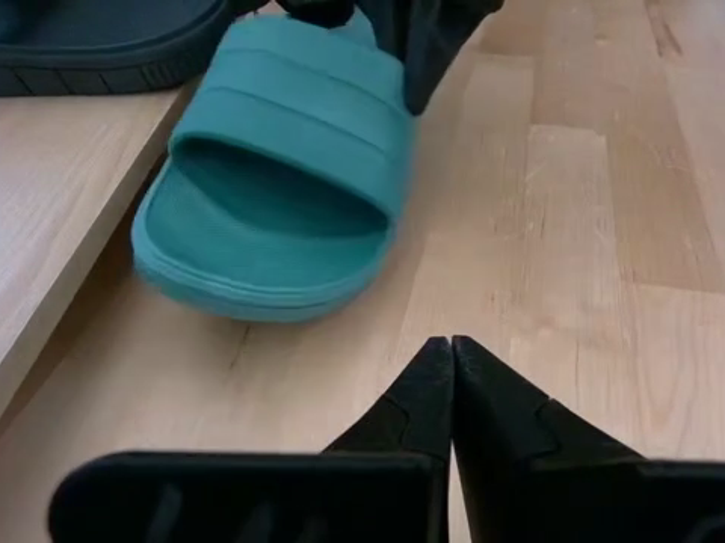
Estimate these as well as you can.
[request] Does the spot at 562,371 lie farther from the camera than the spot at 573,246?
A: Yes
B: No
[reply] B
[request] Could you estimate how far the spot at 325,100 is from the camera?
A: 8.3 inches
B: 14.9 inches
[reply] A
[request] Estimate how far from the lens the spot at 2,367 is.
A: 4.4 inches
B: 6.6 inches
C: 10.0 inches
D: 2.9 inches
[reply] B
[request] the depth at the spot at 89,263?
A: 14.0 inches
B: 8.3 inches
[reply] B
